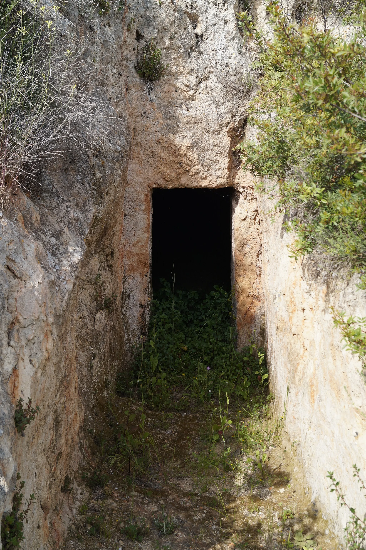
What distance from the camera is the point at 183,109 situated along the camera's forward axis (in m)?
5.13

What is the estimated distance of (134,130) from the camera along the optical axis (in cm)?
514

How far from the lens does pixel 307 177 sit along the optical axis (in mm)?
3266

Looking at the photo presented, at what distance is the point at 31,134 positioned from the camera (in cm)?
337

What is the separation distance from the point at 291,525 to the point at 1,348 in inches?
104

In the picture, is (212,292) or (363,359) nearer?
(363,359)

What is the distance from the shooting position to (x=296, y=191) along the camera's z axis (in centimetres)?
324

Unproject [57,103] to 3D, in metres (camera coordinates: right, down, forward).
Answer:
(-1.14, -1.56, 3.79)

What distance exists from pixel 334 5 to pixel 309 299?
3.95 m

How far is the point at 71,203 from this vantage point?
3.69 m

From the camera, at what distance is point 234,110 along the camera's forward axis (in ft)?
16.8

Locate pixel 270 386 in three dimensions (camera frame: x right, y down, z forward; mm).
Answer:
(1006, 1277, 4773)

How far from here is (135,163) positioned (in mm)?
5227

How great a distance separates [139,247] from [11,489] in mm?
3472

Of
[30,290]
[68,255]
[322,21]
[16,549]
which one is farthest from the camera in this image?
[322,21]

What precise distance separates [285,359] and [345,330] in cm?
164

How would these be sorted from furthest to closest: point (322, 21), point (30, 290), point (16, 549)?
point (322, 21)
point (30, 290)
point (16, 549)

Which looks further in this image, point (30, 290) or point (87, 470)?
point (87, 470)

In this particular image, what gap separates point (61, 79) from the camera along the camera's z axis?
3.85 metres

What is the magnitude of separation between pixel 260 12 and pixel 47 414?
511cm

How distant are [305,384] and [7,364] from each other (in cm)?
238

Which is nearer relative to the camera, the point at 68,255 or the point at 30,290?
the point at 30,290

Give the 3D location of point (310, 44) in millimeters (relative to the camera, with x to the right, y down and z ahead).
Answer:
(799, -1443, 2611)
